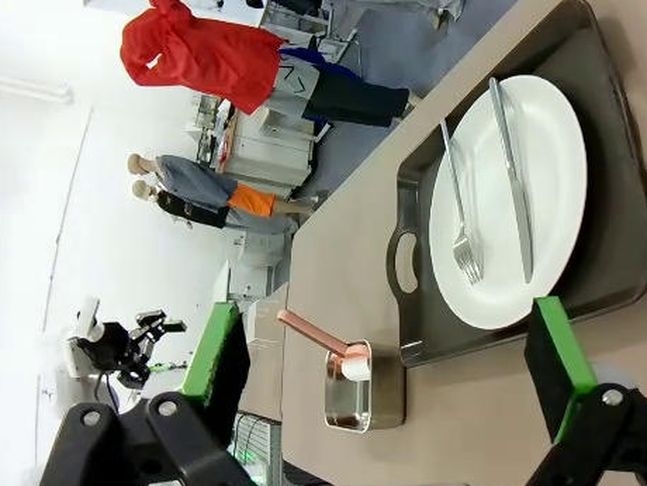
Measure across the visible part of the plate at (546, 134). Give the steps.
Real span ≈ 25.6 cm
Edges: (480, 328), (535, 76)
Apparent span = √((535 − 480)² + (328 − 76)²) = 258 px
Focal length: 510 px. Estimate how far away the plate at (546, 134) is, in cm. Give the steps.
Depth = focal length × real span ÷ apparent span = 510 × 25.6 ÷ 258 = 50.6 cm
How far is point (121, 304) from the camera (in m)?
4.451
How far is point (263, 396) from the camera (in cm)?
218.7
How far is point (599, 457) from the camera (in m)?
0.076
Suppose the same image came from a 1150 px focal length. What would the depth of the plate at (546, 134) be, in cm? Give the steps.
Depth = focal length × real span ÷ apparent span = 1150 × 25.6 ÷ 258 = 114.1 cm
